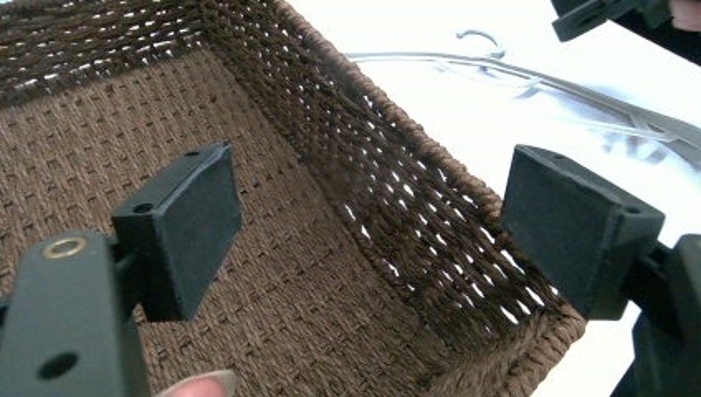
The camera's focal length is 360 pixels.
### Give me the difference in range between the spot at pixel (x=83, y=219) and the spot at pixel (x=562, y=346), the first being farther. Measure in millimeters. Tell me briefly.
About 127 mm further away.

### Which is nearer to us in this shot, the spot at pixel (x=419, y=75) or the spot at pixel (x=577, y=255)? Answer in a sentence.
I'd say the spot at pixel (x=577, y=255).

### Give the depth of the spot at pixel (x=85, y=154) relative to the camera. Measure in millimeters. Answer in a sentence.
That's 270 mm.

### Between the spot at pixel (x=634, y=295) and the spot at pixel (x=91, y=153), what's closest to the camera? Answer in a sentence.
The closer one is the spot at pixel (x=634, y=295).

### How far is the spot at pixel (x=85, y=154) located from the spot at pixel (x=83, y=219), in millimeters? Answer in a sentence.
It's about 59 mm.

